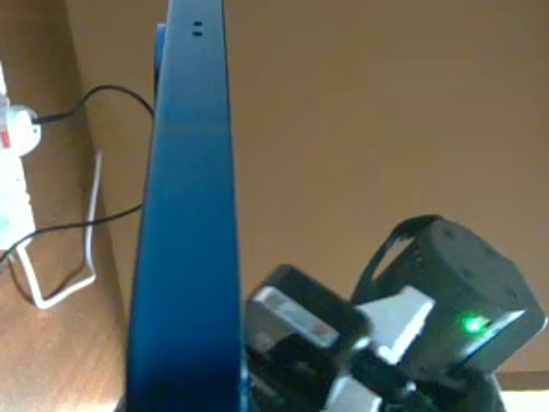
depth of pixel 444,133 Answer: 97.4 centimetres.
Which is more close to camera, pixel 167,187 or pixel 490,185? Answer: Pixel 167,187.
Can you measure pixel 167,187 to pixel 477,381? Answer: 28.7 centimetres.
